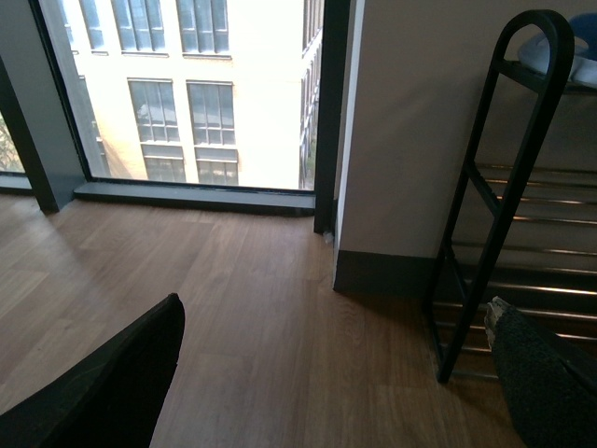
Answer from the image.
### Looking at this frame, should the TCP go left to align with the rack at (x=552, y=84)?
Nope

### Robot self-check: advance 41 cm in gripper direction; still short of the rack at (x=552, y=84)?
Nope

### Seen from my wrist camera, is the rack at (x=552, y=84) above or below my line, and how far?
In the end effector's frame, the rack at (x=552, y=84)'s up/down displacement from the approach line is 1.1 cm up.

